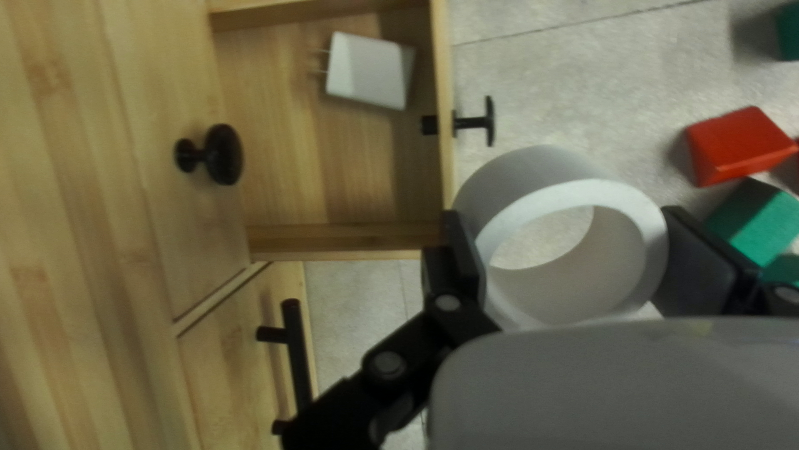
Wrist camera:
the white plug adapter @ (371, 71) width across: 0.052 metres
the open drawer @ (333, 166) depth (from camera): 0.324 metres
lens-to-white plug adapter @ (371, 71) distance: 0.279 metres
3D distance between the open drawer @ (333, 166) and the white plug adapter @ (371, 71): 0.075 metres
